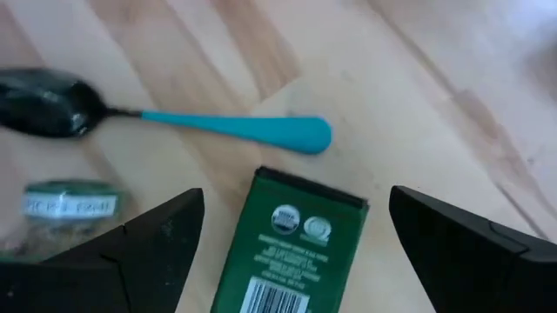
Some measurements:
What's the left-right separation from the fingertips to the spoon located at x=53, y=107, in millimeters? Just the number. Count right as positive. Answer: -134
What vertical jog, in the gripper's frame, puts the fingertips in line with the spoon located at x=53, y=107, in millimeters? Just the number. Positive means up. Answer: 26
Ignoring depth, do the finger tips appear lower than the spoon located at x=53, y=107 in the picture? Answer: yes
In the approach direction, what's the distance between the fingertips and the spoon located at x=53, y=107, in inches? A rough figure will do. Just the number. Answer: 2
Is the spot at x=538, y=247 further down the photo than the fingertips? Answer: yes
